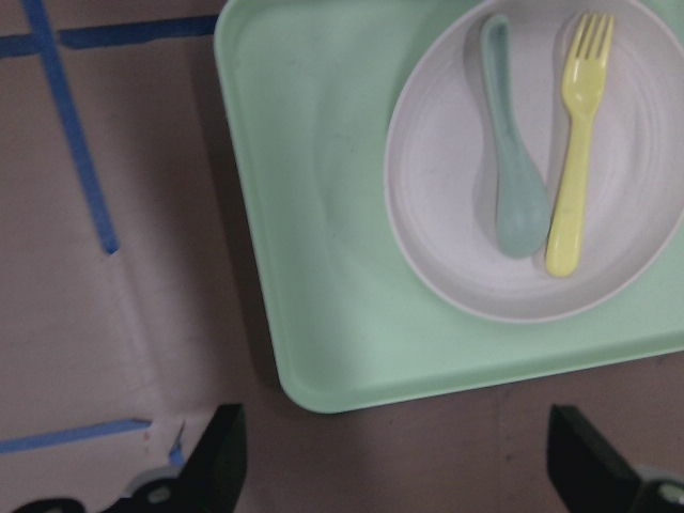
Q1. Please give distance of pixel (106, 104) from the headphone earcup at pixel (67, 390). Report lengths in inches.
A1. Headphone earcup not visible.

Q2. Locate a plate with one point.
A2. (449, 193)

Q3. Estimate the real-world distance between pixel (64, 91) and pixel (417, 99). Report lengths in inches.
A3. 7.6

